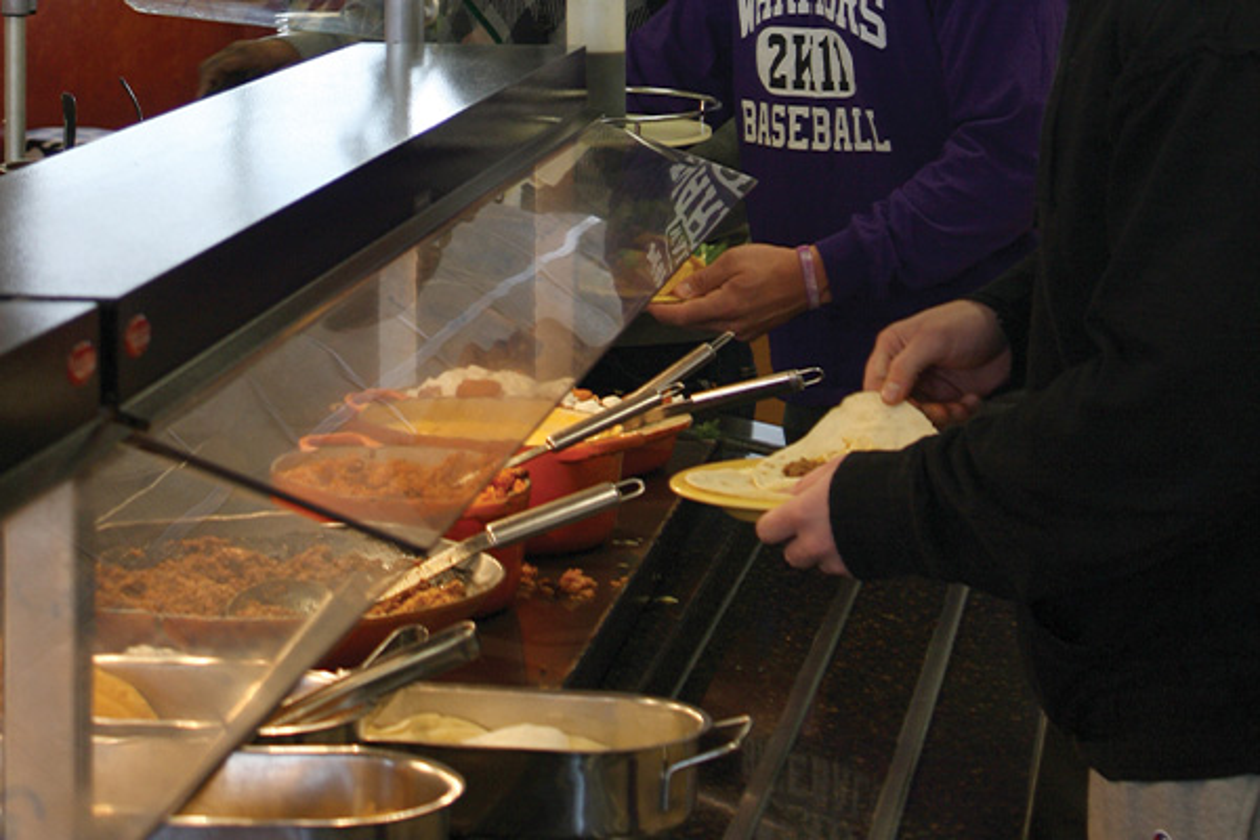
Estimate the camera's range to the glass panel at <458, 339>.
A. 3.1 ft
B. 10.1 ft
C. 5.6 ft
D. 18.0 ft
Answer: C
